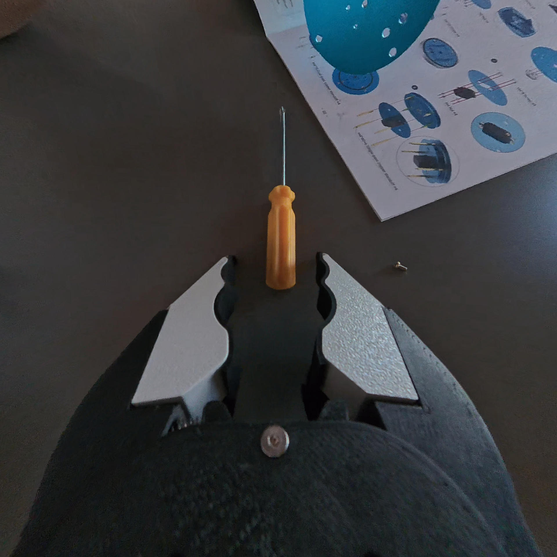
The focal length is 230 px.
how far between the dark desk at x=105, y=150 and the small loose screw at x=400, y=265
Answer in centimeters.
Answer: 23.5 cm
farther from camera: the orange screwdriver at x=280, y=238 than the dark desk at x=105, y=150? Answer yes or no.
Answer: no
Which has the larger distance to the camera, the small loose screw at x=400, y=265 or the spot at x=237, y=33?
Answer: the spot at x=237, y=33
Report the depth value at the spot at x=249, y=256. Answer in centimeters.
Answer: 15.7 cm
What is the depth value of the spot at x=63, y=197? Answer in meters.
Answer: 0.170 m
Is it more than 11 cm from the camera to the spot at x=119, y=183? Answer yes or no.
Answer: yes
